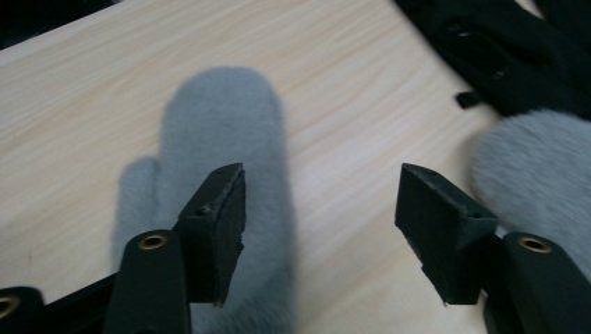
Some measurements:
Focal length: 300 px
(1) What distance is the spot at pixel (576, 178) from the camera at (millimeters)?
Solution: 163 millimeters
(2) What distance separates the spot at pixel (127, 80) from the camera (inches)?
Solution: 9.5 inches
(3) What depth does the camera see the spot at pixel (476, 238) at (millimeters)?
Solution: 70 millimeters
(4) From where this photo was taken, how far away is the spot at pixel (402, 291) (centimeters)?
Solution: 16.1 centimeters
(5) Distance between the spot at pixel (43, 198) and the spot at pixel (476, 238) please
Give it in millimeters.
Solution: 238 millimeters
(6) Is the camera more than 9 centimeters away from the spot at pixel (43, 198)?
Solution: Yep
